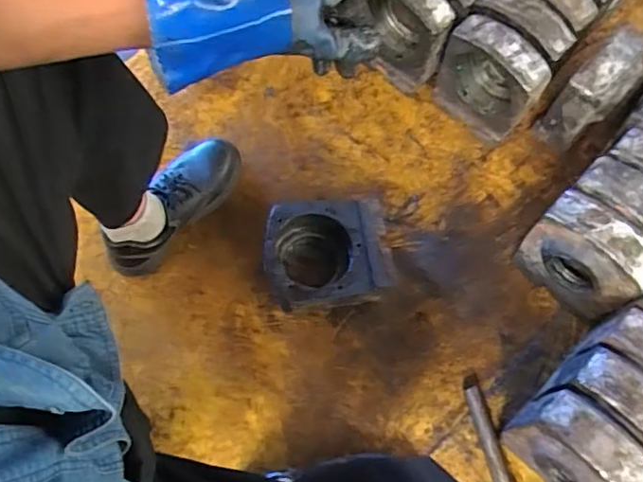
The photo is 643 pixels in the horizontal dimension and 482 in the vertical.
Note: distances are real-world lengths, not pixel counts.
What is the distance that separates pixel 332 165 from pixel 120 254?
0.388 m

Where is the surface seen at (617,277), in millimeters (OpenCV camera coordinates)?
(409, 51, 779)

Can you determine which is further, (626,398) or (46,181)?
(626,398)

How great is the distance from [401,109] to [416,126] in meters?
0.043

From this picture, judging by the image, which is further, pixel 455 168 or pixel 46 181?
pixel 455 168

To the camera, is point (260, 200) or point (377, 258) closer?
point (377, 258)

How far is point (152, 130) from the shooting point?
761 millimetres

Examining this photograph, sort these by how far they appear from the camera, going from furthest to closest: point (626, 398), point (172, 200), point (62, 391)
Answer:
point (172, 200) > point (626, 398) > point (62, 391)

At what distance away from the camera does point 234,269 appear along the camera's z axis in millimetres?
946

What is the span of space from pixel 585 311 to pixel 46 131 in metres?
0.809

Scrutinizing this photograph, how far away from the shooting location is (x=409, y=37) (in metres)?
0.992

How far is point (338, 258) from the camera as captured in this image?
94.8cm

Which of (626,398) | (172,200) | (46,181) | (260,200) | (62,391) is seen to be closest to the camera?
(62,391)

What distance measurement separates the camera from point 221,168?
0.960 meters

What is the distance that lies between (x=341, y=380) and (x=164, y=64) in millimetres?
575

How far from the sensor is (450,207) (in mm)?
998

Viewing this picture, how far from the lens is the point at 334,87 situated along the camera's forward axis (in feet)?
3.413

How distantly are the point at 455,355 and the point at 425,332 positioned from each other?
5.8 centimetres

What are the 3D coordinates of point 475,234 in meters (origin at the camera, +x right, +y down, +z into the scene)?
(0.266, -0.011, 0.979)

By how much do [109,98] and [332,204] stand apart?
373 mm

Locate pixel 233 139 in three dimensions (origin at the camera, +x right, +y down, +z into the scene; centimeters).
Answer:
(-15.6, -17.9, 101.5)

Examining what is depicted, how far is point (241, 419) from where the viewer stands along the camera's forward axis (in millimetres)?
863

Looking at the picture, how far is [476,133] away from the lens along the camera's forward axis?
1.016 m
